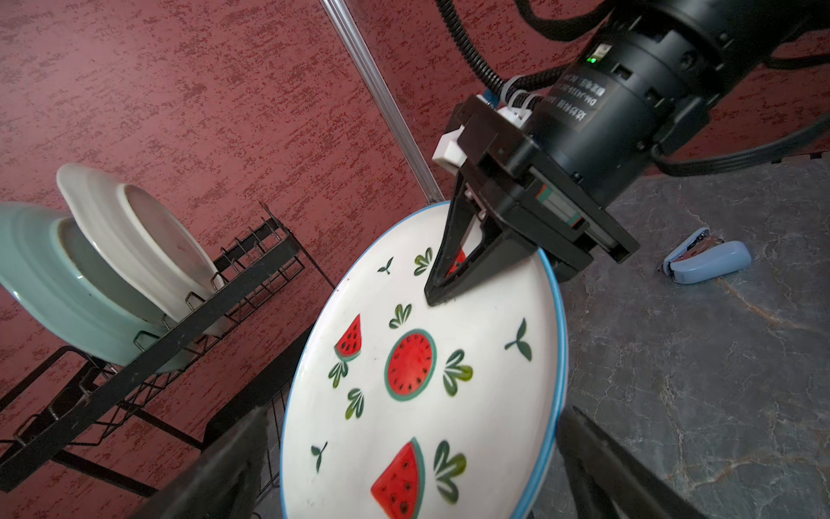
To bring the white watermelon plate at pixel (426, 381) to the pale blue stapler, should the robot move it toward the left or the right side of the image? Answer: right
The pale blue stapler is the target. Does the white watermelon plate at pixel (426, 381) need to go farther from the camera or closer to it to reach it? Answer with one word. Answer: farther
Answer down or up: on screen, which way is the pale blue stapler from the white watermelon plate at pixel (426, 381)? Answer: up
